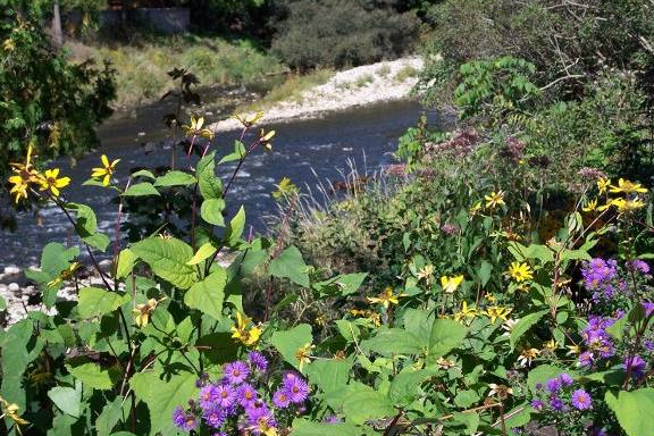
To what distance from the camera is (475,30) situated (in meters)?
11.2

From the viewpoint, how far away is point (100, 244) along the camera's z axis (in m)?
1.70

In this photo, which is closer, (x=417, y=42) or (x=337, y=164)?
(x=337, y=164)

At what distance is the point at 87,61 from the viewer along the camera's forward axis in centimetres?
536

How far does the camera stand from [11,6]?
15.2 ft

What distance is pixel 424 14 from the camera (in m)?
27.7

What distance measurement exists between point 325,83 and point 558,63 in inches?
457

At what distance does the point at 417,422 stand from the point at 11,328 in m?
1.16

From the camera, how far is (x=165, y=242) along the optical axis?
163cm

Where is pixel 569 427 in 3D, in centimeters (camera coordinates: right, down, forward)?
(43, 38, 145)

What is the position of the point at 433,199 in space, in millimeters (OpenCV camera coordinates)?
(596, -105, 4552)

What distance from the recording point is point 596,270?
203 centimetres

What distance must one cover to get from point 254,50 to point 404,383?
26.5 metres

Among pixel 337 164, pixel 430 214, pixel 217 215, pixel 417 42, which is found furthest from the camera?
pixel 417 42

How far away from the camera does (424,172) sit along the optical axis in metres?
4.27

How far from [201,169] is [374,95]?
17.4 m

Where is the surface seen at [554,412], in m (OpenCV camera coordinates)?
(0.41, 0.35, 1.46)

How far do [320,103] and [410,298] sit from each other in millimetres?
16224

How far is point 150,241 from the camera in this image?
1.59m

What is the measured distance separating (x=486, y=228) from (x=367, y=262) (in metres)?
1.77

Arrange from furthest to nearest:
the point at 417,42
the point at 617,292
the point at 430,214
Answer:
the point at 417,42, the point at 430,214, the point at 617,292

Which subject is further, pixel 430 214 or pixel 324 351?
pixel 430 214

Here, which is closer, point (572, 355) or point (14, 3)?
point (572, 355)
